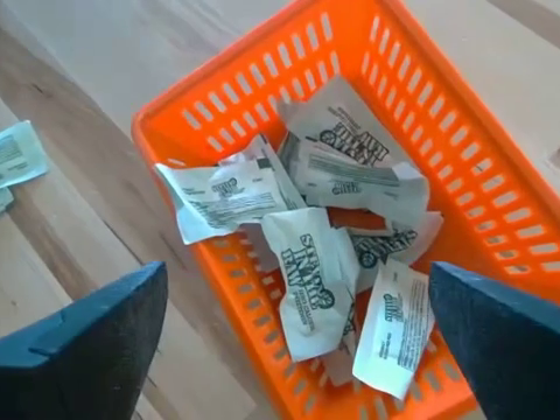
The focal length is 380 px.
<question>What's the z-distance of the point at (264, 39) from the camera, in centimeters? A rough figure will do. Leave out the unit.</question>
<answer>15</answer>
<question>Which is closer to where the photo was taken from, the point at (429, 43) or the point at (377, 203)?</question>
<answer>point at (429, 43)</answer>
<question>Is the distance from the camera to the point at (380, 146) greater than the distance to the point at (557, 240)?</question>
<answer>yes</answer>
